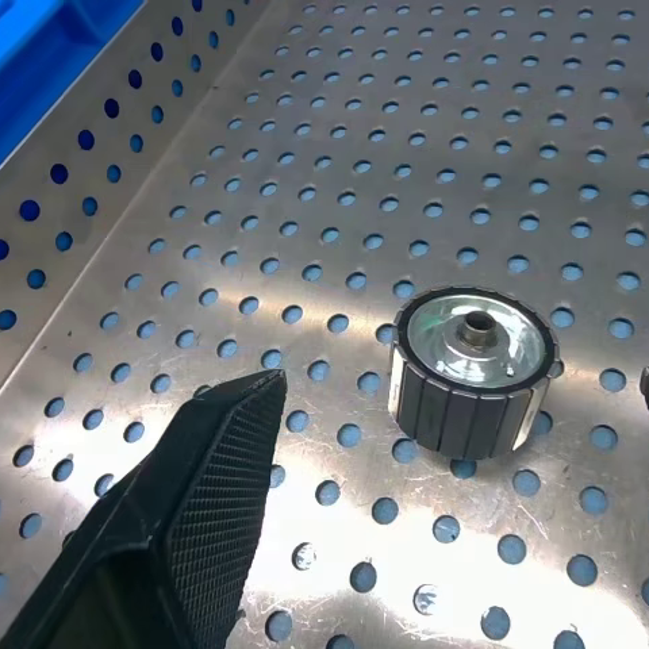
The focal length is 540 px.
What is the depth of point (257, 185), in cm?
22.4
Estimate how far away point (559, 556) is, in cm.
14.0
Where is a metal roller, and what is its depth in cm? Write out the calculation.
Pixel: (473, 354)
Edge pixels: (463, 457), (482, 288)
Span in the image = sqrt((482 - 463)^2 + (457 - 288)^2) = 170 px
Physical span: about 4.8 cm
Depth = focal length * physical span / span in the image = 540 * 4.8 / 170 = 15.2 cm
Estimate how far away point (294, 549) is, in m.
0.150
